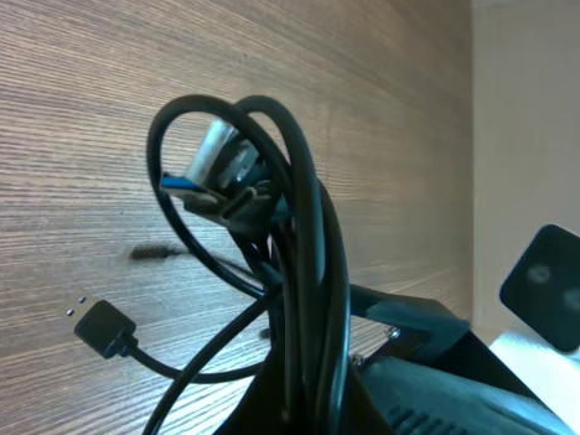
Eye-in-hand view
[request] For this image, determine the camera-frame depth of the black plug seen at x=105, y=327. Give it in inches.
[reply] The estimated depth of the black plug seen at x=105, y=327 from the camera is 9.5 in.
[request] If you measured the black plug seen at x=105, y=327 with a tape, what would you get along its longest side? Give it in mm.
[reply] Lengthwise, the black plug seen at x=105, y=327 comes in at around 48 mm.
